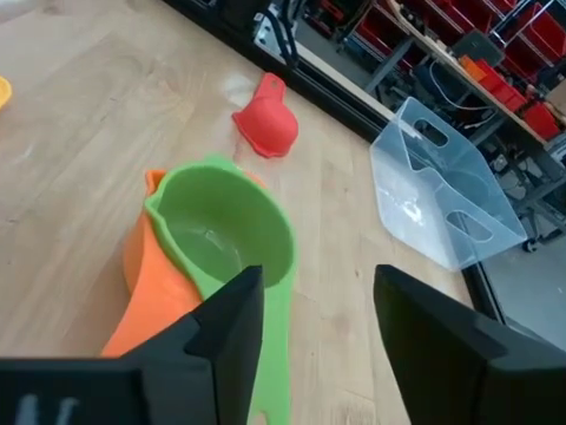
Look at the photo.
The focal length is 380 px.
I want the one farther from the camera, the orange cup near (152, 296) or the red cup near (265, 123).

The red cup, it's more distant.

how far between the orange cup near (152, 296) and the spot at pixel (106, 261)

Roughly 7.5cm.

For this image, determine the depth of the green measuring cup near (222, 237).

22.5cm from the camera.

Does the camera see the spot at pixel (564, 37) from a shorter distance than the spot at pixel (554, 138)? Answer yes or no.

no

